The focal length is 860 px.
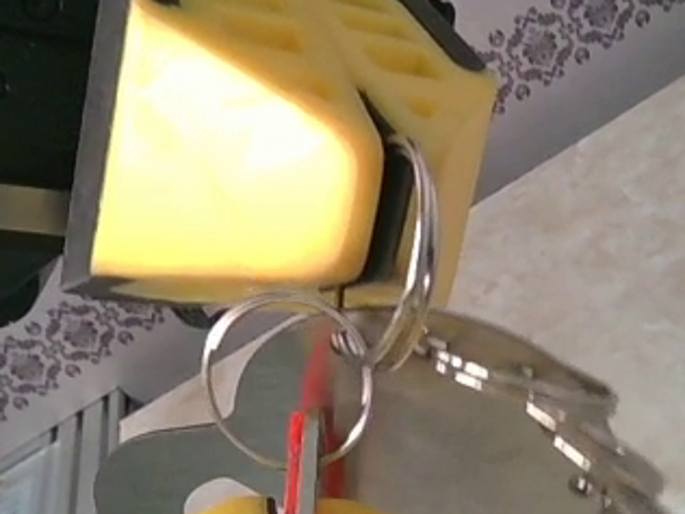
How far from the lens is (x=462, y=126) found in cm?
10.4

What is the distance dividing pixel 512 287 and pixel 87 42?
509 mm

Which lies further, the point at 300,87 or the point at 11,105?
the point at 11,105

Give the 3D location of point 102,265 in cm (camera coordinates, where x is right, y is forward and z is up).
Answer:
(-3.0, 10.4, -0.1)

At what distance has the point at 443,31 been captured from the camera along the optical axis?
0.128 m

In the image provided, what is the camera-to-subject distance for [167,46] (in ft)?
0.310

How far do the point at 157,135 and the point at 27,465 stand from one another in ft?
2.464

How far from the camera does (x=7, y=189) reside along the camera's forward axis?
0.157 m

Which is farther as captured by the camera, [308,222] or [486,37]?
[486,37]

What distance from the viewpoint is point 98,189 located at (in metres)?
0.105

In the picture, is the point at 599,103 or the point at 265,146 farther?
the point at 599,103

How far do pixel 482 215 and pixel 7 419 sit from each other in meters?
0.472

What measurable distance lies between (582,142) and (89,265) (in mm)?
663

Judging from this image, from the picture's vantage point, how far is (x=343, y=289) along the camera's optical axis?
96mm

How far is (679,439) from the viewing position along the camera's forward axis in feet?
1.522

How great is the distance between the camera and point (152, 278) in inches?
4.06

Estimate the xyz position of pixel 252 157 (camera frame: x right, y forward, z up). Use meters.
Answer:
(-0.010, 0.092, 0.011)

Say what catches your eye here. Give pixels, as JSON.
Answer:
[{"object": "keyring", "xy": [369, 378]}, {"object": "keys", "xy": [304, 428]}]
